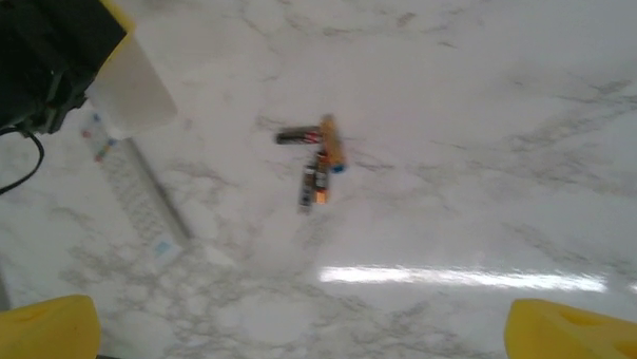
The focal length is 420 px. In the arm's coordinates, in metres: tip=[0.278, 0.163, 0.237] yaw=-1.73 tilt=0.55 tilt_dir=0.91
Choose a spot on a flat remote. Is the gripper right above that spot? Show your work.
Flat remote: pixel (138, 199)
Spot straight below the gripper: (456, 158)
Gap right in the picture ≈ -0.303 m
Gap up in the picture ≈ -0.065 m
Picture right, in the arm's axes = (cos(yaw), sin(yaw)) = (cos(-1.73), sin(-1.73)) = (-0.159, -0.987)
Picture up, in the arm's axes = (-sin(yaw), cos(yaw)) = (0.987, -0.159)
Move = gap right × picture right + gap up × picture up = -0.303 × (-0.159, -0.987) + (-0.065) × (0.987, -0.159) = (-0.016, 0.309) m
Target = tip + move = (0.278, 0.163) + (-0.016, 0.309) = (0.262, 0.472) m
Distance to move = √((-0.016)² + 0.309²) = 0.309 m
Lined up (within 0.02 m)? 0.309 ≥ 0.02, so no
